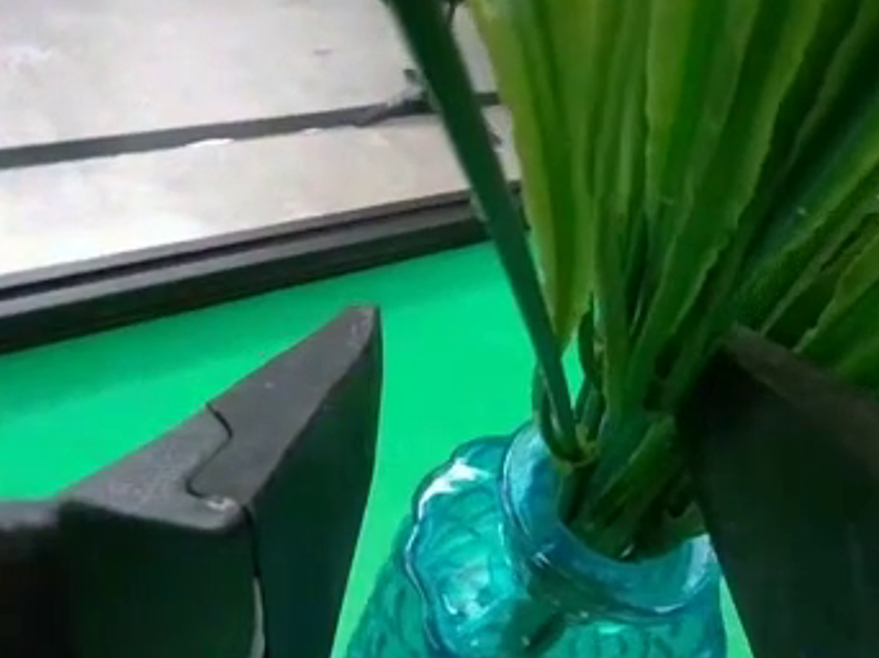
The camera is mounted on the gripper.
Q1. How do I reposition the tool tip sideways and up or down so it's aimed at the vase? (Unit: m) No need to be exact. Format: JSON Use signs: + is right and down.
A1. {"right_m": 0.00, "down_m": 0.03}

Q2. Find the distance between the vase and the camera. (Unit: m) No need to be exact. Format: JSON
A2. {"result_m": 0.11}

